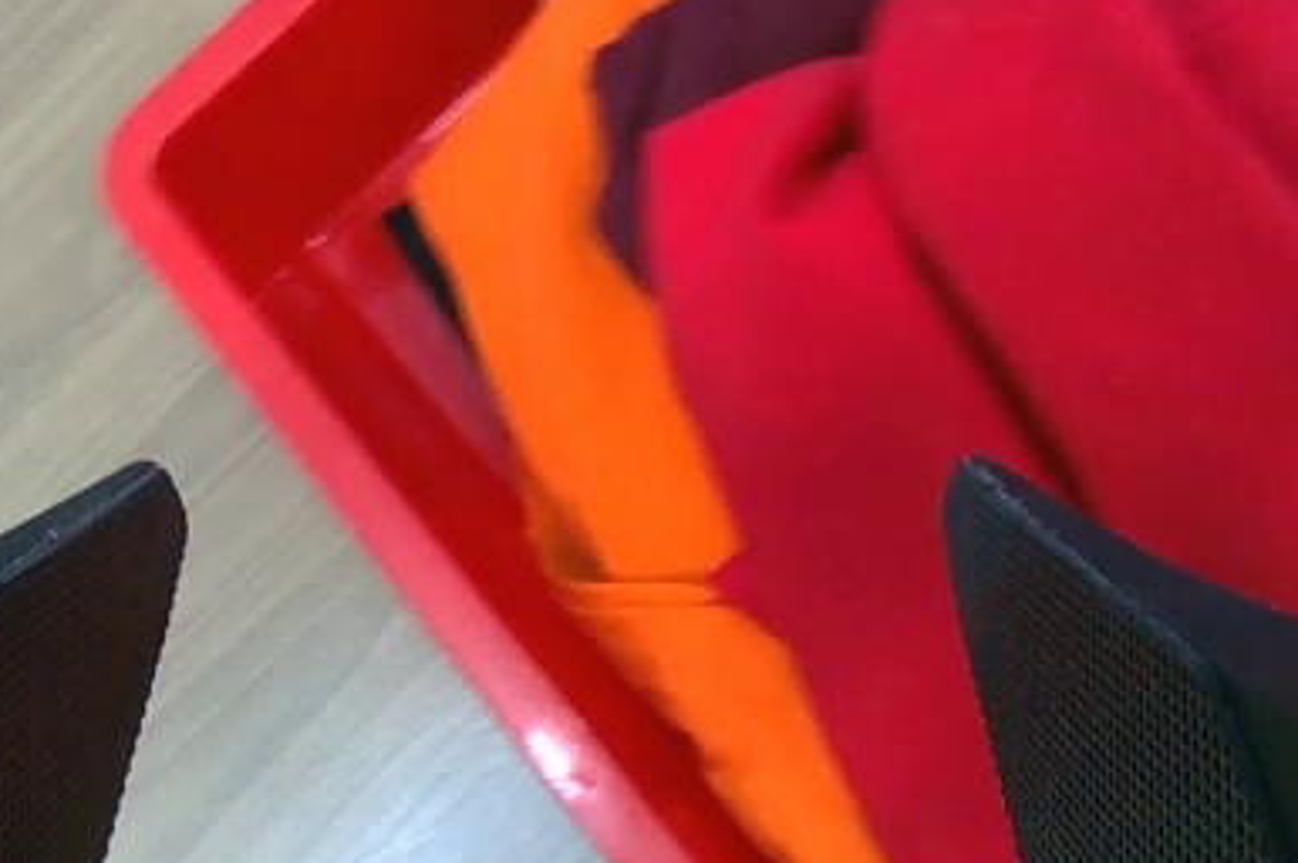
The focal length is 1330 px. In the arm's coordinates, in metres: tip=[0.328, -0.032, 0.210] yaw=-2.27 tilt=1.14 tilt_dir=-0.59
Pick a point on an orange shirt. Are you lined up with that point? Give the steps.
Orange shirt: at (632, 517)
Spot straight below the gripper: (719, 567)
Gap right in the image: about -0.020 m
Gap up in the image: about 0.012 m
Image right, in the arm's axes = (cos(yaw), sin(yaw)) = (cos(-2.27), sin(-2.27)) = (-0.644, -0.765)
Image up, in the arm's axes = (-sin(yaw), cos(yaw)) = (0.765, -0.644)
Move = gap right * image right + gap up * image up = -0.020 * (-0.644, -0.765) + 0.012 * (0.765, -0.644) = (0.022, 0.008) m
Goal = tip + move = (0.328, -0.032) + (0.022, 0.008) = (0.350, -0.024) m
Length of the move = sqrt(0.022^2 + 0.008^2) = 0.023 m
Lined up (within 0.02 m)? 0.023 >= 0.02, so no
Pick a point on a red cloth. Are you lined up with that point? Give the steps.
Red cloth: at (1191, 210)
Spot straight below the gripper: (719, 567)
Gap right in the image: about 0.075 m
Gap up in the image: about 0.035 m
Image right, in the arm's axes = (cos(yaw), sin(yaw)) = (cos(-2.27), sin(-2.27)) = (-0.644, -0.765)
Image up, in the arm's axes = (-sin(yaw), cos(yaw)) = (0.765, -0.644)
Move = gap right * image right + gap up * image up = 0.075 * (-0.644, -0.765) + 0.035 * (0.765, -0.644) = (-0.022, -0.080) m
Goal = tip + move = (0.328, -0.032) + (-0.022, -0.080) = (0.306, -0.112) m
Length of the move = sqrt((-0.022)^2 + (-0.080)^2) = 0.083 m
Lined up (within 0.02 m)? 0.083 >= 0.02, so no
